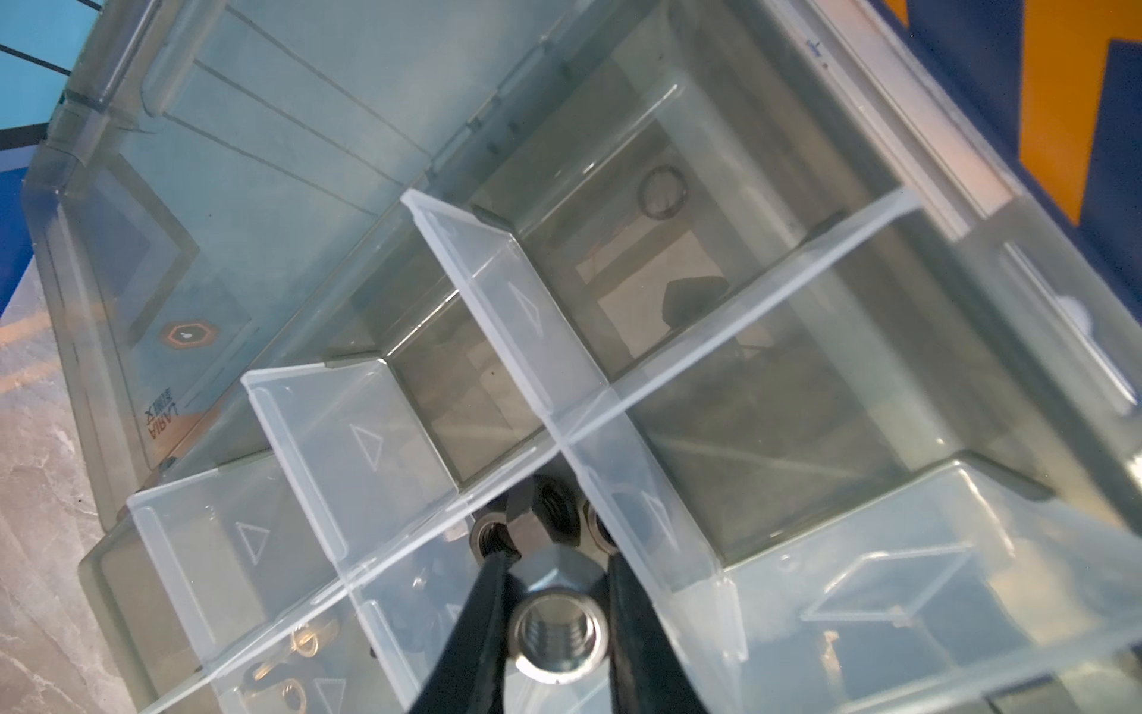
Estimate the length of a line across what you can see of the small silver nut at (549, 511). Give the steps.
True size: about 2.4 cm
Edge pixels: (506, 521), (574, 506)
Size in pixels = sqrt((574 - 506)^2 + (521 - 506)^2) = 70 px
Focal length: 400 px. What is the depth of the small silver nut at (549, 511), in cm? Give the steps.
Distance = focal length * true size / size in pixels = 400 * 2.4 / 70 = 13.7 cm
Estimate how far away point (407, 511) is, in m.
0.133
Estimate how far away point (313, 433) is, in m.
0.121
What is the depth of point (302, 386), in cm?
12.7
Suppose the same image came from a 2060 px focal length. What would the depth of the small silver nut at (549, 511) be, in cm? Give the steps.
Distance = focal length * true size / size in pixels = 2060 * 2.4 / 70 = 70.6 cm
